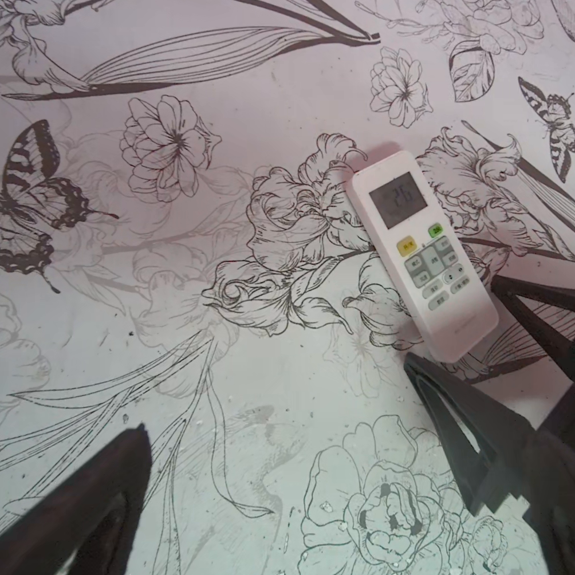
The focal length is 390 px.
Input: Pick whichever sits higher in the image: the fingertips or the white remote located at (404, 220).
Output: the white remote located at (404, 220)
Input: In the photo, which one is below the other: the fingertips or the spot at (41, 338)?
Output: the fingertips
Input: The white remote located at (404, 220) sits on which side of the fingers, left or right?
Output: right
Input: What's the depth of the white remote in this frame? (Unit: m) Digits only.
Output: 0.259
